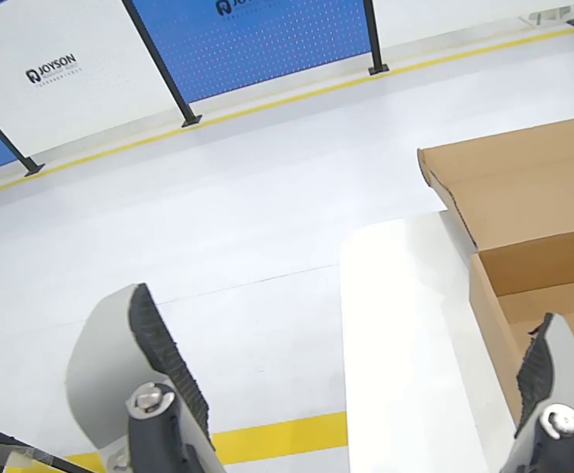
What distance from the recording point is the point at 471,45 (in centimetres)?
270.8

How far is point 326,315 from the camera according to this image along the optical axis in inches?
51.18

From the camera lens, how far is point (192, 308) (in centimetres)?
155.7

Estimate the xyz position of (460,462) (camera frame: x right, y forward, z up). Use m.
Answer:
(0.131, 0.246, -0.173)

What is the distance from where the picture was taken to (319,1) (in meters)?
2.65

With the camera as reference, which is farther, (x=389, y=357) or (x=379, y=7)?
(x=379, y=7)

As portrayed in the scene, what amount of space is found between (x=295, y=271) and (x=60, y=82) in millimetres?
2644

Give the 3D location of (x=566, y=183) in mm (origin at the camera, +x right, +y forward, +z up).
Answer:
(320, 392, 66)

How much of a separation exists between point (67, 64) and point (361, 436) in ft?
11.46

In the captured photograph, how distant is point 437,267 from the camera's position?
16.51 inches

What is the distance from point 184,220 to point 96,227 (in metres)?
0.61

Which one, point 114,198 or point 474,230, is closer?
point 474,230

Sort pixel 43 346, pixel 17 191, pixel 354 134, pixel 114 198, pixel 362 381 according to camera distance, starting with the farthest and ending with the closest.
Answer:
pixel 17 191 → pixel 114 198 → pixel 354 134 → pixel 43 346 → pixel 362 381

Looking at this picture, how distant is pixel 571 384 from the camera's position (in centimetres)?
8.2

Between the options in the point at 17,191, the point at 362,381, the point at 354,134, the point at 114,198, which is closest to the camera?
the point at 362,381

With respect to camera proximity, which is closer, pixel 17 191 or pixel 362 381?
pixel 362 381

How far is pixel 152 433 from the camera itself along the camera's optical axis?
0.266ft

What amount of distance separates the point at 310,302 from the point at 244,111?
2.09 m

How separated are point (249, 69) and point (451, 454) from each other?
122.41 inches

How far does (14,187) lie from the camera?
10.904 feet

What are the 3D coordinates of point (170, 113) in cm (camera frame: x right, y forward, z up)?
(-90.6, 326.9, 95.5)

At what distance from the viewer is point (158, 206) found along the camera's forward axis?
7.588 ft

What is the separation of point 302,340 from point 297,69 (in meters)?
2.33
